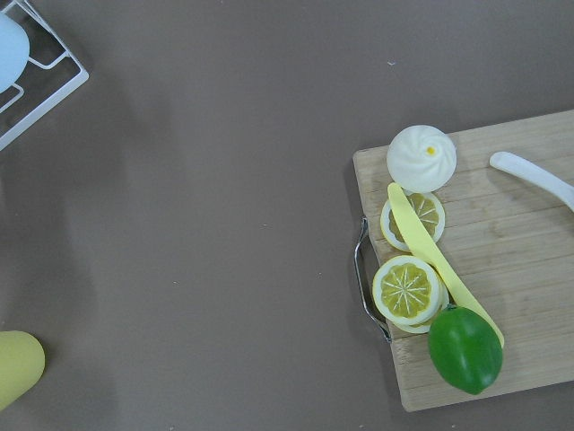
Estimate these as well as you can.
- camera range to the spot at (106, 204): 40.3 centimetres
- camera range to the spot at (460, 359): 32.5 centimetres
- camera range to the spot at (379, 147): 38.6 centimetres
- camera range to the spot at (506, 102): 40.4 centimetres
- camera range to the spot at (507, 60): 40.7 centimetres
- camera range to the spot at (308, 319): 38.9 centimetres
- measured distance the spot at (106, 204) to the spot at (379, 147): 26.6 centimetres
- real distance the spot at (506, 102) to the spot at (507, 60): 4.3 centimetres
